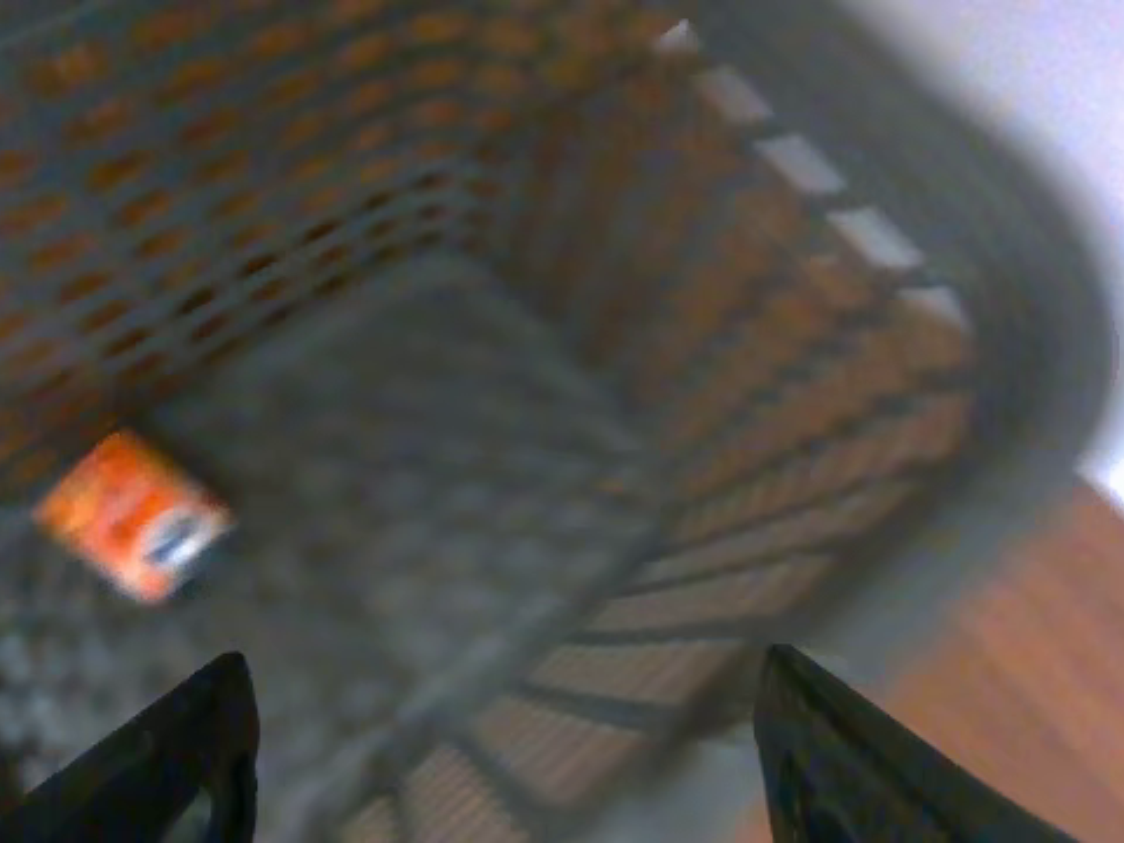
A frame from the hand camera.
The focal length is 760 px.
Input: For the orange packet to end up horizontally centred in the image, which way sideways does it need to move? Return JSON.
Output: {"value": "right"}
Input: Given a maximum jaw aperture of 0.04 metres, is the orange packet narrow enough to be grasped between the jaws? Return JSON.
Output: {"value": false}
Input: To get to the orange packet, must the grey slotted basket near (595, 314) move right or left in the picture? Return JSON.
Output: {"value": "left"}
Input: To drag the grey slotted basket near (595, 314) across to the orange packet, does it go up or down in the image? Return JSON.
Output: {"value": "down"}
